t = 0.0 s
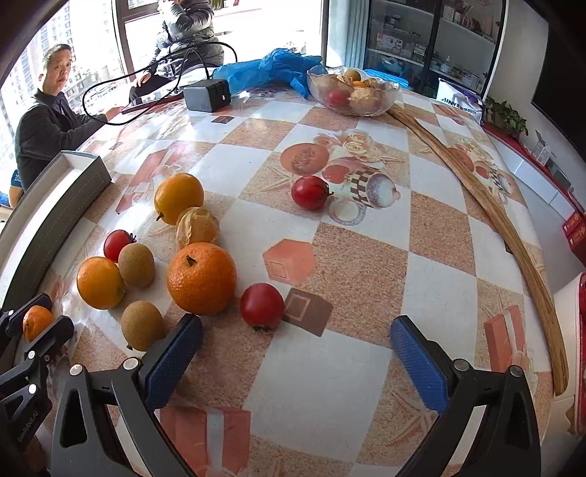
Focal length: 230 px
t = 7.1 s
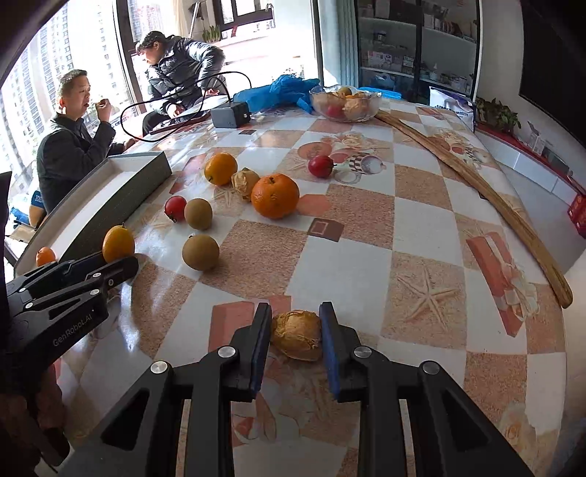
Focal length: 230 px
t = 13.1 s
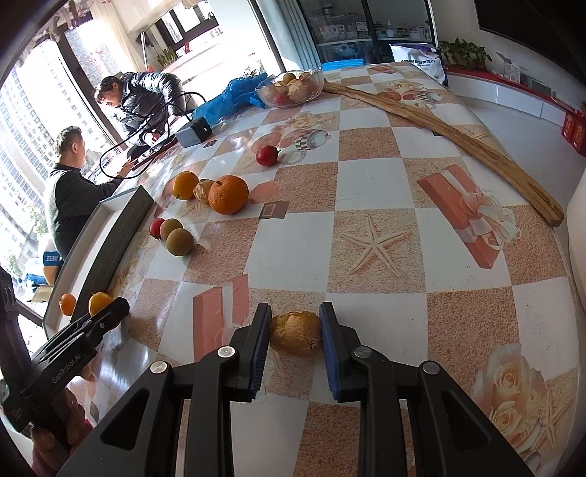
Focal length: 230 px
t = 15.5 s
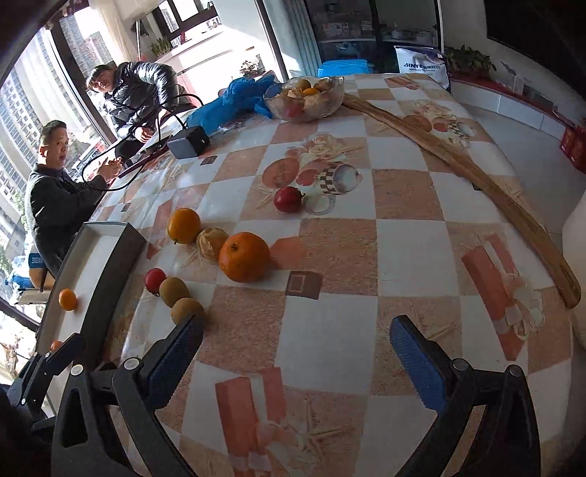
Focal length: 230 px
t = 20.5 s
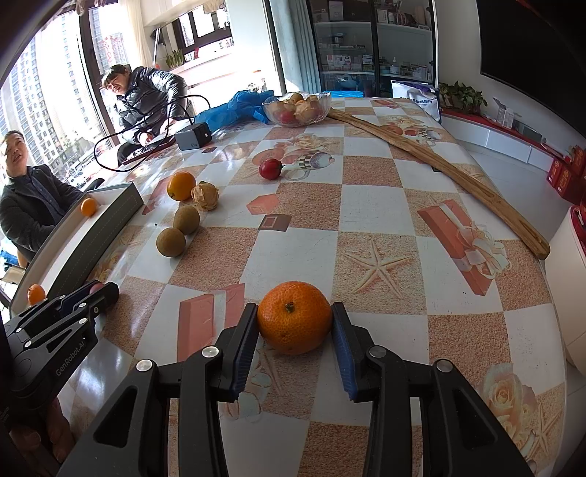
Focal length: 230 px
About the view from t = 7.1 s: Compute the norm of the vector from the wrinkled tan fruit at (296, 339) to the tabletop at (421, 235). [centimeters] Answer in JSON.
{"answer_cm": 12.9}
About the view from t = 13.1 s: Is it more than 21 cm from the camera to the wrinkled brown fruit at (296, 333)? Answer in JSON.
{"answer": false}
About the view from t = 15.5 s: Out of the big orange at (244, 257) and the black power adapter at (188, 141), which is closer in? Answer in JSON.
{"answer": "big orange"}
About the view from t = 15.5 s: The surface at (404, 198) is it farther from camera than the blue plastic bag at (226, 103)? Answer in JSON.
{"answer": false}
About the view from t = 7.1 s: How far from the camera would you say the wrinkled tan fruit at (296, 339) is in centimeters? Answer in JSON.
{"answer_cm": 10.2}
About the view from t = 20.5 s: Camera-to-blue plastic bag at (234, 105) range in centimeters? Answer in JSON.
{"answer_cm": 37.7}
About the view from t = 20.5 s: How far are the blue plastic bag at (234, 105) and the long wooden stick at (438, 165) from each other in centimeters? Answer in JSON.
{"answer_cm": 38.5}
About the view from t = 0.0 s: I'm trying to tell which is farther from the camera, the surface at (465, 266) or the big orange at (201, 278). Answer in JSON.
{"answer": "surface at (465, 266)"}
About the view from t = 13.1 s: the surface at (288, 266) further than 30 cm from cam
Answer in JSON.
{"answer": false}
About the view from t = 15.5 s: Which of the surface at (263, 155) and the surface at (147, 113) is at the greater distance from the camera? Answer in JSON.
{"answer": "surface at (147, 113)"}
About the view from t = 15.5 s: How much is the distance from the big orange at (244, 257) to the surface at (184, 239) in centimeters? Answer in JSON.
{"answer_cm": 8.7}
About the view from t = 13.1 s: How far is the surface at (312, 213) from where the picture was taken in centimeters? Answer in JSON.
{"answer_cm": 17.6}
